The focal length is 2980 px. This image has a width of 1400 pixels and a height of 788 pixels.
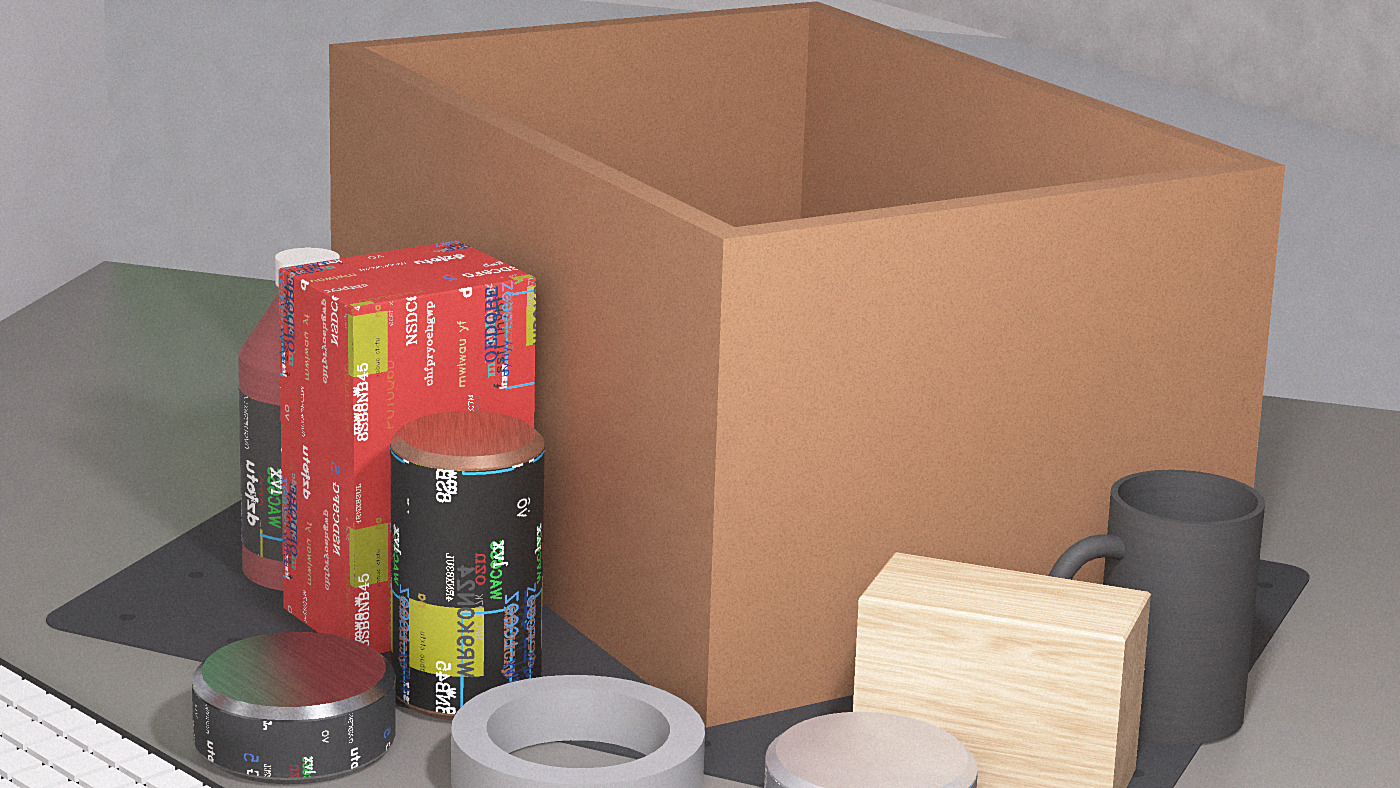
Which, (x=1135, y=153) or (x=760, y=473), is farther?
(x=1135, y=153)

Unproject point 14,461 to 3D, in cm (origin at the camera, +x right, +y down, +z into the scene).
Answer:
(-36.3, 3.6, 157.7)

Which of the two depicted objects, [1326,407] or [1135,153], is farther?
[1326,407]

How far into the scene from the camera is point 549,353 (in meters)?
1.372

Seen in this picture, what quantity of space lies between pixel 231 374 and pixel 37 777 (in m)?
0.557

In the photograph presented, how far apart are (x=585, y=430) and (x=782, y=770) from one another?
0.235 m

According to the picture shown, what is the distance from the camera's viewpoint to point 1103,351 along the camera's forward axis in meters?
1.343

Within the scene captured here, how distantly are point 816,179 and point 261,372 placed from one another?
42.1 cm

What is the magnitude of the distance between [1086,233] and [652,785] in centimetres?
32.1

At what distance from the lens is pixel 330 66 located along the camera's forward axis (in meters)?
1.546

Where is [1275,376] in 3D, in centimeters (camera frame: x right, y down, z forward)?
(75.6, -2.3, 391.0)

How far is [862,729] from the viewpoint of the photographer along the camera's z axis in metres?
1.212

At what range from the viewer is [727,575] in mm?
1272

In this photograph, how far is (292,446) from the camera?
4.469ft

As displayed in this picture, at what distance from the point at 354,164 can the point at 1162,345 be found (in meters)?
0.439

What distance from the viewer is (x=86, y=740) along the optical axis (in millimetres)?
1224

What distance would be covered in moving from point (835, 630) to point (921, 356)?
0.418 ft

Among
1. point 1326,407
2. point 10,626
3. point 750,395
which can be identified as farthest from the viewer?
point 1326,407

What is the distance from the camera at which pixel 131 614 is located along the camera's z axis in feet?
4.551

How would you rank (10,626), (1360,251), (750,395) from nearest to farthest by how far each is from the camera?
(750,395)
(10,626)
(1360,251)

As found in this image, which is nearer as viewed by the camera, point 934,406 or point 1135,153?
point 934,406

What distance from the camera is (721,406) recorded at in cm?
124.4

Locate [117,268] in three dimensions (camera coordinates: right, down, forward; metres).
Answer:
(-0.375, -0.081, 1.915)
